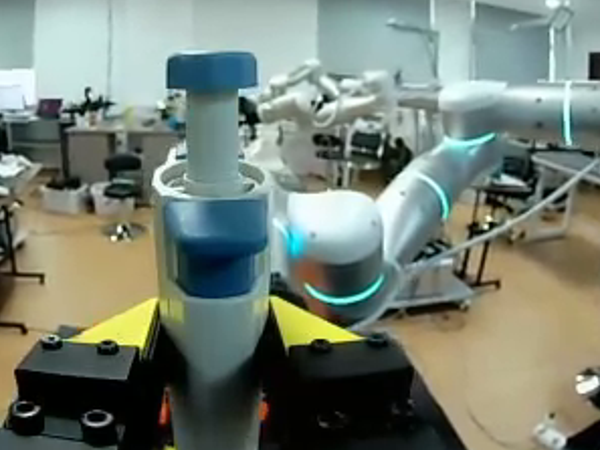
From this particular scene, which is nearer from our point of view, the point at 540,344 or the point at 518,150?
the point at 540,344

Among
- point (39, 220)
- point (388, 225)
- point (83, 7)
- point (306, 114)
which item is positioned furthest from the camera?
point (83, 7)

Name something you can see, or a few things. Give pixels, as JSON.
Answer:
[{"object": "pipette", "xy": [211, 245]}]

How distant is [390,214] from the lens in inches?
23.36

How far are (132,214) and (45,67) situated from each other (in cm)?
269.1

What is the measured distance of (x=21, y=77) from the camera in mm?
4411

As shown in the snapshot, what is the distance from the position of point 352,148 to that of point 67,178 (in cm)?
276.4

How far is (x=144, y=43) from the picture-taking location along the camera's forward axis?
4584mm

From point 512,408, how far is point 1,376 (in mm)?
2210

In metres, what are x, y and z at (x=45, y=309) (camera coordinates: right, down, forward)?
(-1.346, 0.526, 2.028)

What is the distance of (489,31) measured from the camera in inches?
216.32

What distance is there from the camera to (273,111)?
1.83m

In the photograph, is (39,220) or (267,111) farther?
(39,220)

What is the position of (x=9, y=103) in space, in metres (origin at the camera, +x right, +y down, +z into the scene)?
(-3.706, -1.453, 4.421)

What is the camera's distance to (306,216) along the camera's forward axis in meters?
0.47

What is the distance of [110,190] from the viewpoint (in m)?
3.03

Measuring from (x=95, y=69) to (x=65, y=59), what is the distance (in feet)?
1.47

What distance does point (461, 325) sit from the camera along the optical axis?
2.31 metres
